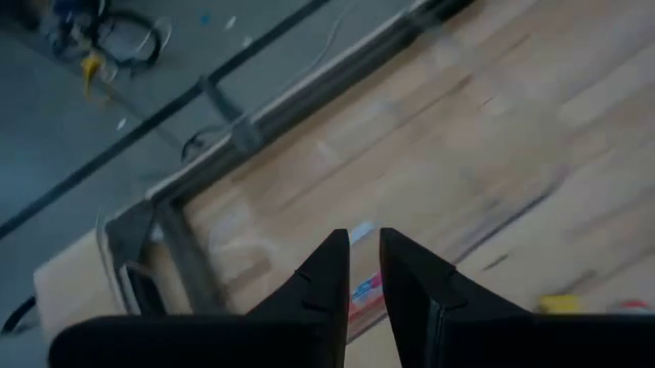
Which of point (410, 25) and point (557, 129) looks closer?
point (557, 129)

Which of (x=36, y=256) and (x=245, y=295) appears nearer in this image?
(x=245, y=295)

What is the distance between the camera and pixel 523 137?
269 mm

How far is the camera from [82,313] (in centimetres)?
32.5

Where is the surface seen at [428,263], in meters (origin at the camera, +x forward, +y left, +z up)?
(0.078, -0.023, -0.018)

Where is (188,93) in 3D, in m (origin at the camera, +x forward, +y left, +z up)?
(1.555, 0.664, 0.441)

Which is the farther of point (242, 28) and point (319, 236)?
point (242, 28)

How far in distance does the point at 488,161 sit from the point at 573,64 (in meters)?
0.112

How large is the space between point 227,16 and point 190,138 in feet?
2.182

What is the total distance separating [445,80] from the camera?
0.990 ft

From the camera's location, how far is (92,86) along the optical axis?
1755mm

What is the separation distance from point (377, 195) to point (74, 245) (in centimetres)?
32.7

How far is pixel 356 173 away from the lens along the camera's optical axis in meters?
0.296

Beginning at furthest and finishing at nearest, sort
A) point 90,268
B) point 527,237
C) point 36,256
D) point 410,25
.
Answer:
point 36,256 → point 90,268 → point 410,25 → point 527,237

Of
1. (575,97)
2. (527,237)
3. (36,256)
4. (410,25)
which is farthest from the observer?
(36,256)

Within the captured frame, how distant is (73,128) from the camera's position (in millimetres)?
1703

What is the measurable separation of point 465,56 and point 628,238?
193 millimetres

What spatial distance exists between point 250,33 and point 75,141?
1.049 metres

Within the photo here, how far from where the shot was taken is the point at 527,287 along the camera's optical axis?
0.776ft

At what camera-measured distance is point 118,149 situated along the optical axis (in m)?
1.570

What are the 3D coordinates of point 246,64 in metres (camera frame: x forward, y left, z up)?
(1.514, 0.383, 0.560)

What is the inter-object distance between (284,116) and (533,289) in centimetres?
25.2

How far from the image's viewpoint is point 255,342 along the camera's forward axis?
1.39 inches
